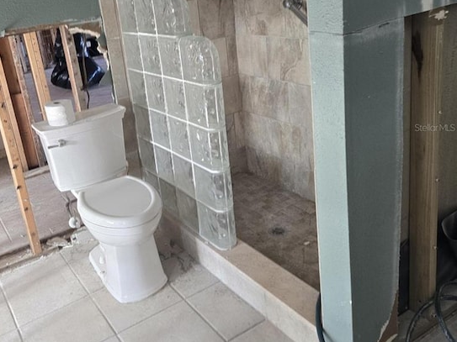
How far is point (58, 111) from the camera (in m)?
2.58
